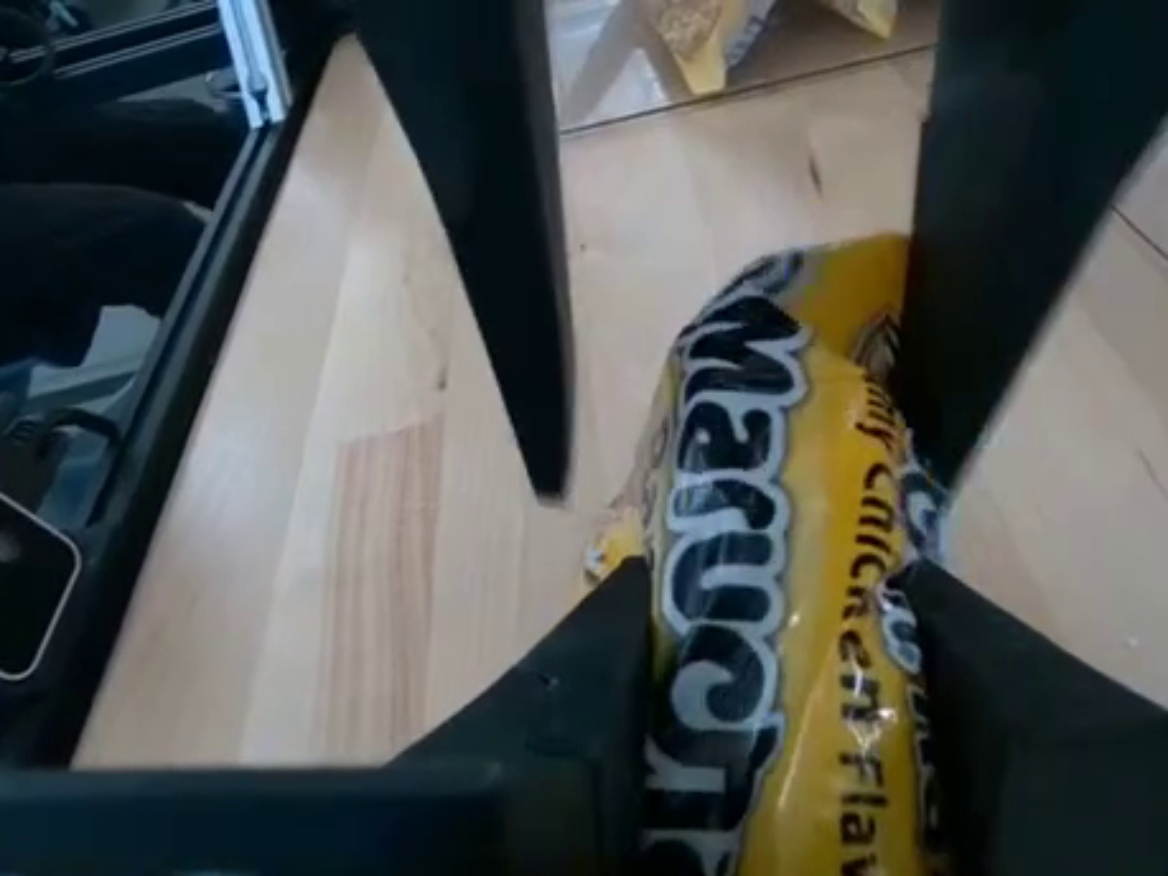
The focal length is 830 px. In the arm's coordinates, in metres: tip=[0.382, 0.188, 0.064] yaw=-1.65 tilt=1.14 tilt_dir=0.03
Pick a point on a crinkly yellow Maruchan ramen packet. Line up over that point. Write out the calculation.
Crinkly yellow Maruchan ramen packet: pixel (777, 505)
Where the gripper would land: (740, 601)
Error right in the picture ≈ 0.008 m
Error up in the picture ≈ -0.008 m (measured parallel to the ground, though from here the point appears above the landing spot)
Picture right, in the arm's axes = (cos(yaw), sin(yaw)) = (cos(-1.65), sin(-1.65)) = (-0.079, -0.997)
Picture up, in the arm's axes = (-sin(yaw), cos(yaw)) = (0.997, -0.079)
Move = error right · picture right + error up · picture up = 0.008 · (-0.079, -0.997) + (-0.008) · (0.997, -0.079) = (-0.009, -0.007) m
Target = tip + move = (0.382, 0.188) + (-0.009, -0.007) = (0.373, 0.181) m
Distance to move = √((-0.009)² + (-0.007)²) = 0.011 m
Lined up before moving (within 0.02 m)? 0.011 < 0.02, so yes
